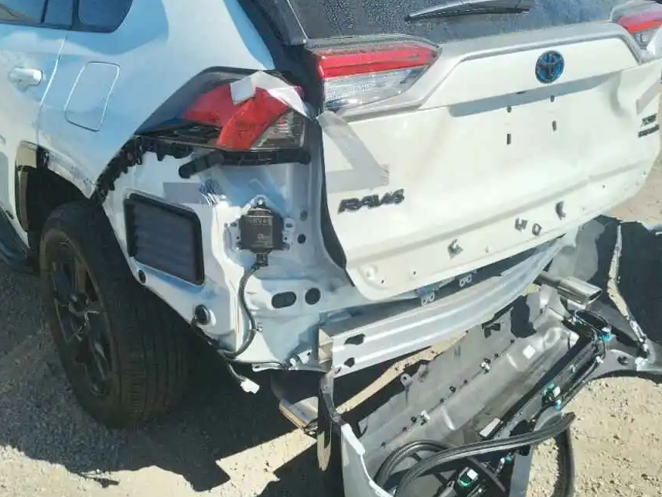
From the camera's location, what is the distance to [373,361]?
7.44ft

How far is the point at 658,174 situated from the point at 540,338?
305 cm

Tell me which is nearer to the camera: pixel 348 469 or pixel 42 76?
pixel 348 469

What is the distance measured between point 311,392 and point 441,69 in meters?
1.06

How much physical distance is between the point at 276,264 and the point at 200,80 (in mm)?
536

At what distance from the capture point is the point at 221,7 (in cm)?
205

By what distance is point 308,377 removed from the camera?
241 cm

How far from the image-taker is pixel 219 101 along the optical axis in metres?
1.95

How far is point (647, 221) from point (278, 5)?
3359 millimetres

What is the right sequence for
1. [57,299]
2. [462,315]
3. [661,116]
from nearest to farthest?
[462,315] < [57,299] < [661,116]

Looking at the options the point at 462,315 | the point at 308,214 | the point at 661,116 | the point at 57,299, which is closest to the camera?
the point at 308,214

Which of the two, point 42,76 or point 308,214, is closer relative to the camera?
point 308,214

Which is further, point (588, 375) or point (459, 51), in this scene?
point (588, 375)

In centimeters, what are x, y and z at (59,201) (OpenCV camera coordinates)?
(-109, -19, 301)

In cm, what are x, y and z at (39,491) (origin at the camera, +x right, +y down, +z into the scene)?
(-102, 85, 268)

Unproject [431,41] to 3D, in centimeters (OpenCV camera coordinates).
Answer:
(28, -58, 209)

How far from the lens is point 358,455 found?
2.00 m

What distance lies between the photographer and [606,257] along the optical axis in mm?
3311

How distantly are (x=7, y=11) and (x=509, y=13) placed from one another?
2.12m

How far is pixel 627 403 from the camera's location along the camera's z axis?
10.2 ft

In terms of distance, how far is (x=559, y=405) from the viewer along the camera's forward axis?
8.75ft

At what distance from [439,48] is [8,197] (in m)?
2.07

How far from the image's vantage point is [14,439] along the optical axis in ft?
9.58
